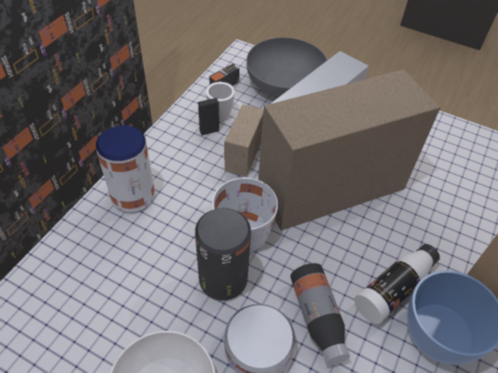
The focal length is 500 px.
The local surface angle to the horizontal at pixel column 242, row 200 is 81 deg.
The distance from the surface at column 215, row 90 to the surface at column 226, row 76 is 5.8 centimetres.
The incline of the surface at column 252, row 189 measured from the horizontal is 84 deg.
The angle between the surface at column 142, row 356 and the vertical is 33 deg.
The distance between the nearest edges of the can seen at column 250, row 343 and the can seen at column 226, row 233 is 2.8 centimetres.
